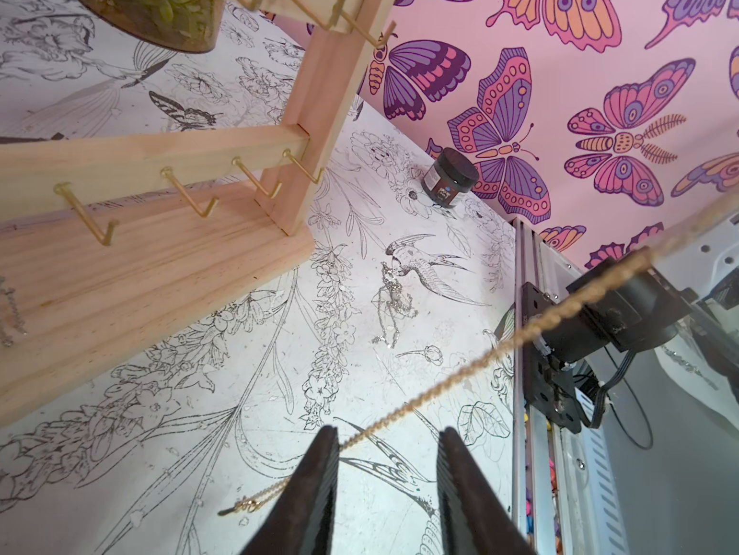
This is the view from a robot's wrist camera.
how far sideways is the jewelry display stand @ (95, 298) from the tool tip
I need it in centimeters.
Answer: left by 16.1 centimetres
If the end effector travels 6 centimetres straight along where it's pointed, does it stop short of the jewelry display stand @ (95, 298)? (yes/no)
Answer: yes
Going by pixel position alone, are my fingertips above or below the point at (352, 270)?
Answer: below
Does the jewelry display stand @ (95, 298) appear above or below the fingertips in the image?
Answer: above
